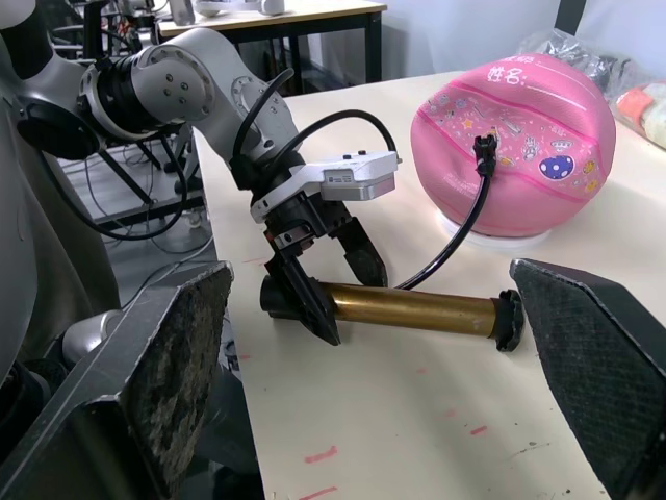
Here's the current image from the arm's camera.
| depth reading for the black hose @ 469,223 | 317 millimeters |
| depth reading for the surface at 73,75 | 315 millimeters |
| depth reading for the surface at 424,334 | 320 millimeters |
| depth reading for the surface at 452,297 | 302 millimeters |
| depth reading for the surface at 224,43 | 299 millimeters |
